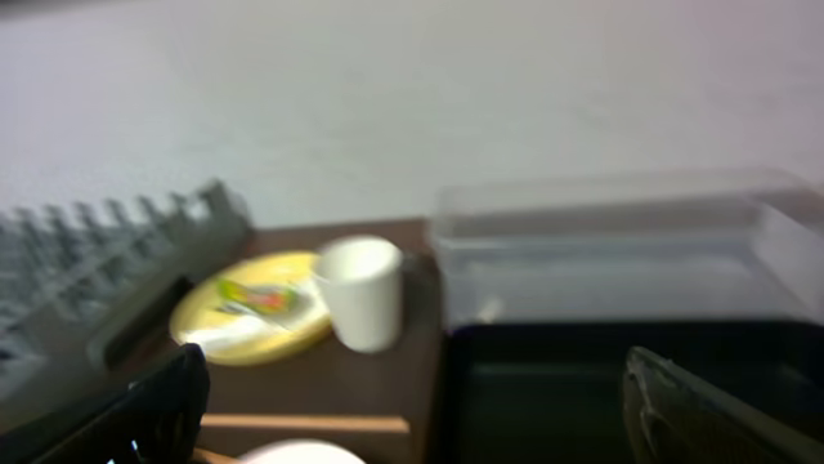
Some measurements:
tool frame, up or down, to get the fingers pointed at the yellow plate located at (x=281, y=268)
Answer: down
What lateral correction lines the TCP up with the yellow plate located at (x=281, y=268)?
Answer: left: 15.9 cm
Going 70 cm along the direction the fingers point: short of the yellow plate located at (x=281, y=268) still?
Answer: no
